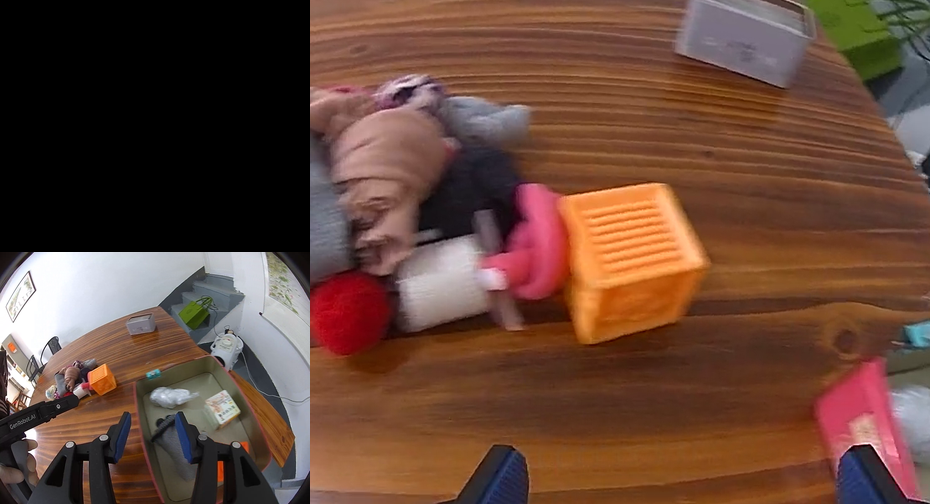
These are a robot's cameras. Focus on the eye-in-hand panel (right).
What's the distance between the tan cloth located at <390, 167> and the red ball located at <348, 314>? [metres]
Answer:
0.068 m
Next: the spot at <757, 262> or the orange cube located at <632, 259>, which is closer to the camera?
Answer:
the orange cube located at <632, 259>
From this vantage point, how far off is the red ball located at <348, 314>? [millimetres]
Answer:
211 mm
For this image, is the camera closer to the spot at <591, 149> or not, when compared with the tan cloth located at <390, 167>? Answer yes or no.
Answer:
no
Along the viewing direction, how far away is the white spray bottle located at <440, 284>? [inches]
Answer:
8.9 in
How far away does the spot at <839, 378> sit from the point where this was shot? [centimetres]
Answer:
26.8 cm
